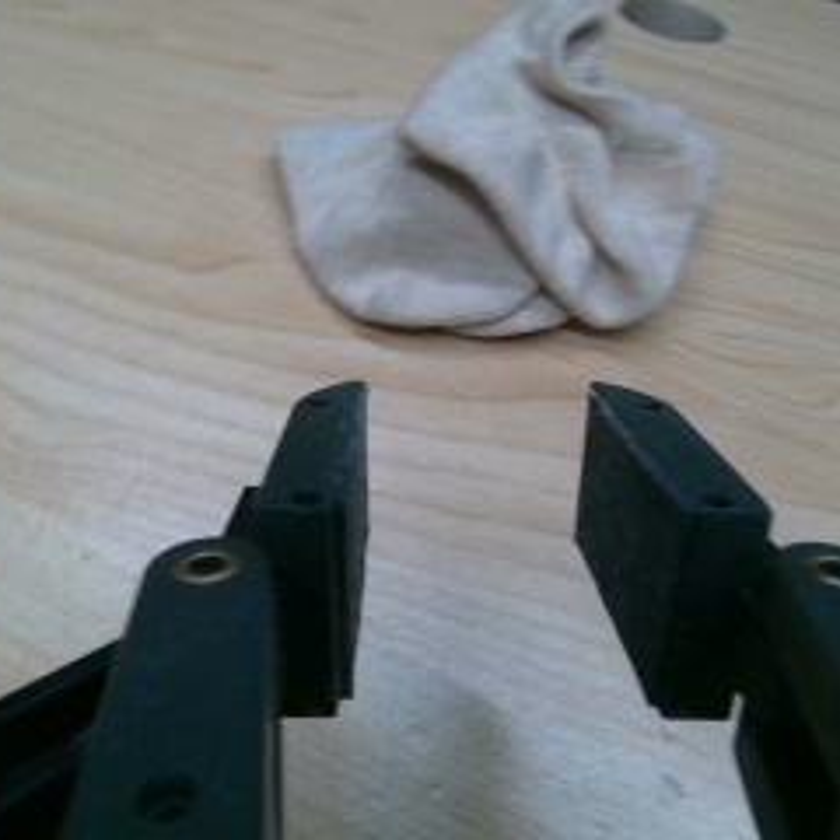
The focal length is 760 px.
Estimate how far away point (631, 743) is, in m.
0.124
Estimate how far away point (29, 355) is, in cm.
16.5
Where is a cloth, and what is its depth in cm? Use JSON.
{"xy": [498, 211], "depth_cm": 17.5}
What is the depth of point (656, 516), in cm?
7.9
